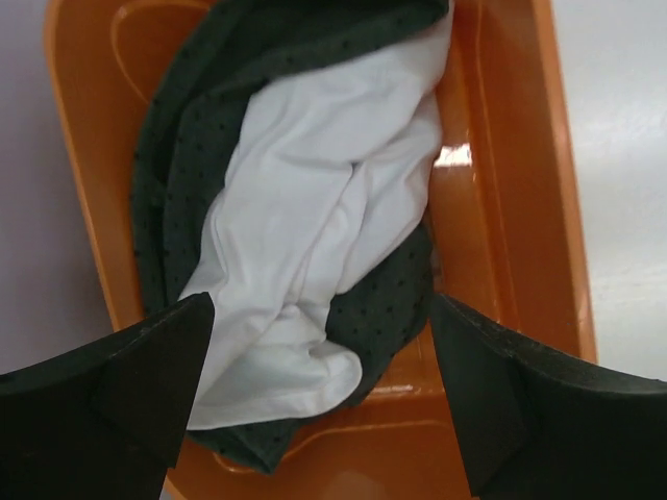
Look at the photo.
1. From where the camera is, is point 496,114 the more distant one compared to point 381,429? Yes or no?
No
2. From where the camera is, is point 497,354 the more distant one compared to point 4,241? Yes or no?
No
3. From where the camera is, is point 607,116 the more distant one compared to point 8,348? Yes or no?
Yes
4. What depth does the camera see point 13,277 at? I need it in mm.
269
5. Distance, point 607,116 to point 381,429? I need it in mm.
326
